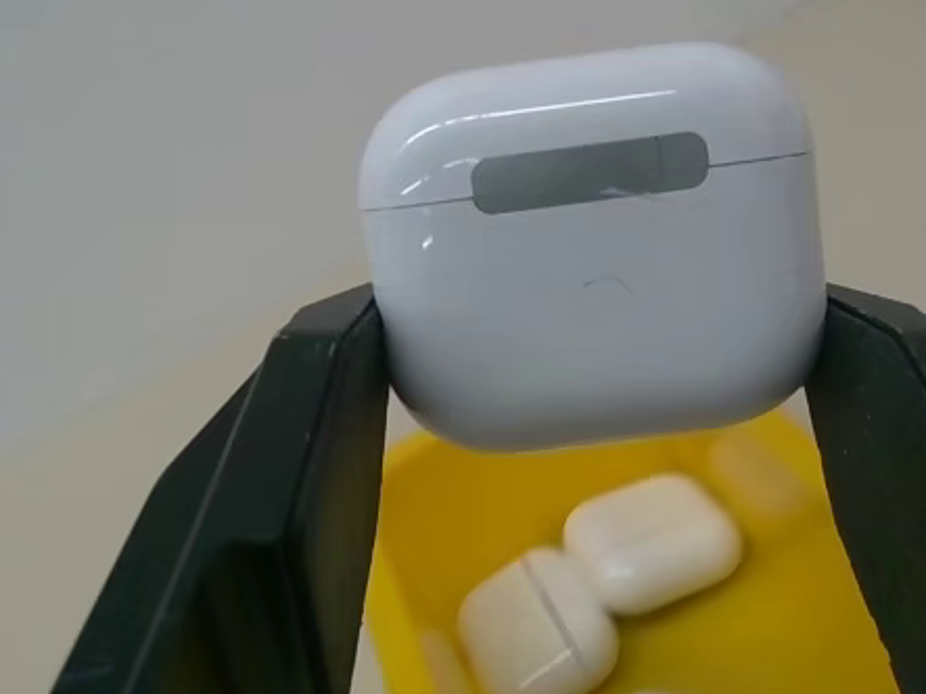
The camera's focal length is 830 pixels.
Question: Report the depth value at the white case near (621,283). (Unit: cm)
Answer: Depth: 8.5 centimetres.

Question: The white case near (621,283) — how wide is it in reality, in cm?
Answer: I'd say 4.7 centimetres.

